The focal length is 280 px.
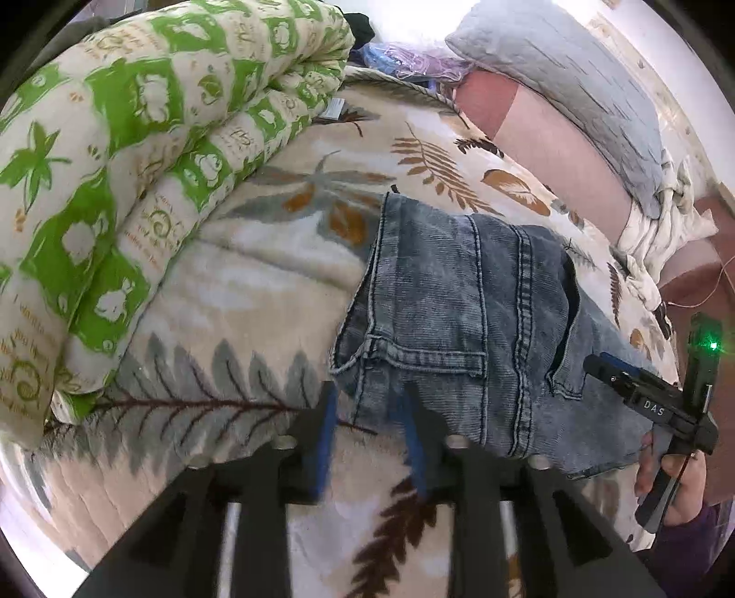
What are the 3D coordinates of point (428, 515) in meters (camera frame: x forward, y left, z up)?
(0.126, -0.035, -0.110)

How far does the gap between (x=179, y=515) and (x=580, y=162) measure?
74.6 centimetres

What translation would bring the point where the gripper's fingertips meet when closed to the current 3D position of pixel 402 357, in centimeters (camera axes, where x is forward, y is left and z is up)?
(0.3, -1.7, 1.5)

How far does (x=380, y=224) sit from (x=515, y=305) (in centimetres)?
10.4

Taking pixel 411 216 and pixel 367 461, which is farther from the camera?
pixel 411 216

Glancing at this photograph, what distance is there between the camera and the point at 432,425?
0.298 feet

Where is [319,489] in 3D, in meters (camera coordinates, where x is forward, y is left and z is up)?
(0.066, 0.013, -0.047)

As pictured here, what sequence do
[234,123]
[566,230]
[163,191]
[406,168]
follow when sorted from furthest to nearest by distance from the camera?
[566,230] → [406,168] → [234,123] → [163,191]

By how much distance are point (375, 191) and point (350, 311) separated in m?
0.137

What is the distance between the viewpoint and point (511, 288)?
0.159 meters

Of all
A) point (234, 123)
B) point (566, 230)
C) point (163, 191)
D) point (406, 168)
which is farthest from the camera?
point (566, 230)

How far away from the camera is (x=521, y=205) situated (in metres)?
0.363

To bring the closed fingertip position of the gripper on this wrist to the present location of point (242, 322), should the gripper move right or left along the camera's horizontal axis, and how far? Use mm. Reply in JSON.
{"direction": "left", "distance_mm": 66}

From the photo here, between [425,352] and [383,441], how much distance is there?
0.053 m

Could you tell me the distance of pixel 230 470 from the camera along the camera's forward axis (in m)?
0.067

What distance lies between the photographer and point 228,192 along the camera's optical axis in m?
0.169

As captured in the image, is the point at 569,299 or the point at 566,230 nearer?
the point at 569,299

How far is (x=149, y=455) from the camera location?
0.094 meters

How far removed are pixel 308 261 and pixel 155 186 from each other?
10.6cm

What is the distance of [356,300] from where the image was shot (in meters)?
0.167

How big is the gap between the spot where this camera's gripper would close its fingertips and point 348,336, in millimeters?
36

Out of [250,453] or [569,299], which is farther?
[569,299]

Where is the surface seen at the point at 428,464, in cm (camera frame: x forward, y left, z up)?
(7.3, -1.8, -4.3)

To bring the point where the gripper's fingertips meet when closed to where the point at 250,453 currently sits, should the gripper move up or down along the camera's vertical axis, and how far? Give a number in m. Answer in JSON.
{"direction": "down", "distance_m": 0.029}

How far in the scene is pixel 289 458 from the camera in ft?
0.234

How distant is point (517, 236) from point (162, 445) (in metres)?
0.248

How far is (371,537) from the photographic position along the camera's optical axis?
0.364 ft
